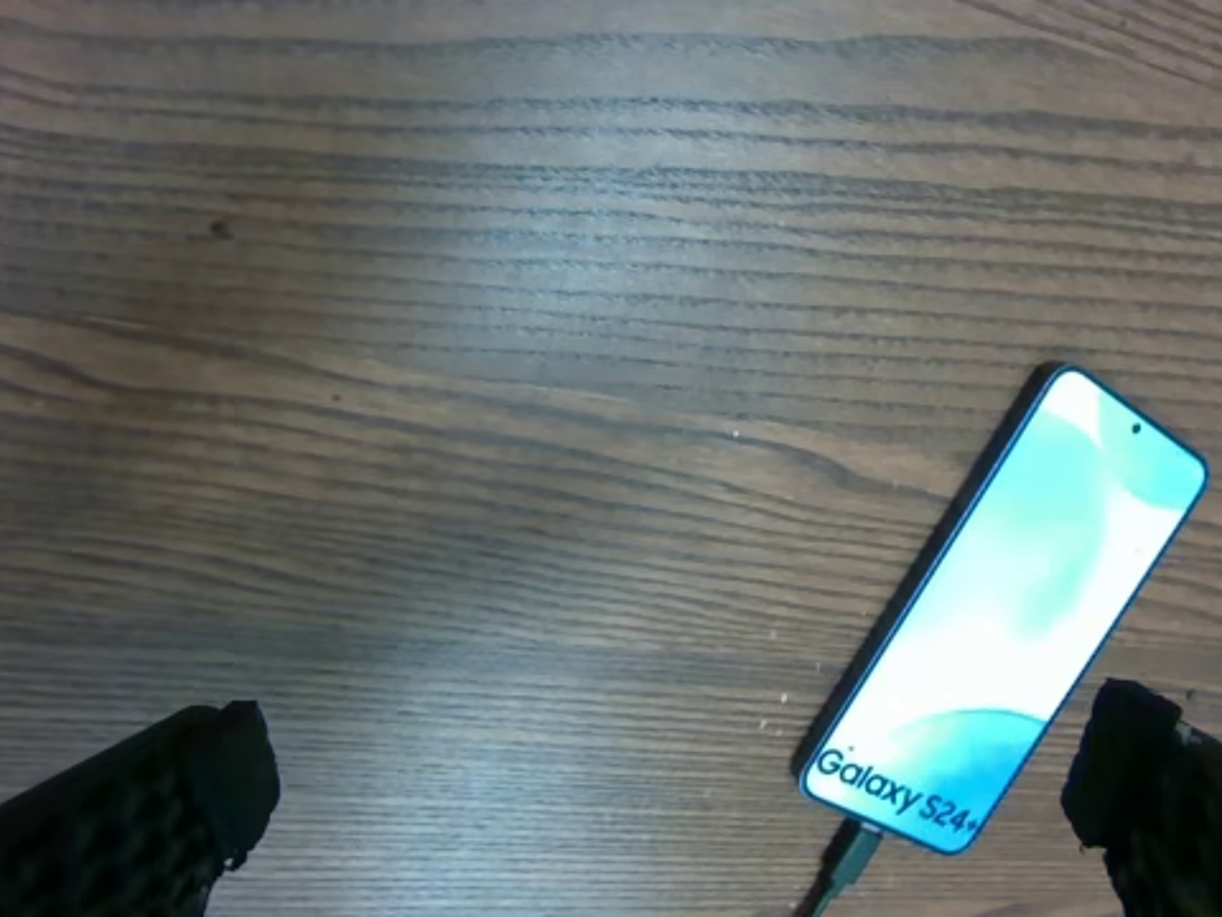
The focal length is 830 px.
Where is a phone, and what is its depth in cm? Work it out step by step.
Location: (1085, 485)
Edge pixels: (865, 821), (1134, 409)
Size in the image = sqrt((1134 - 865)^2 + (821 - 409)^2) = 492 px
True size ≈ 15.5 cm
Depth = focal length * true size / size in the image = 830 * 15.5 / 492 = 26.1 cm
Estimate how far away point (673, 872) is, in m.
0.265
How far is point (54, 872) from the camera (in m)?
0.066
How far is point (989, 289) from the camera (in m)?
0.242
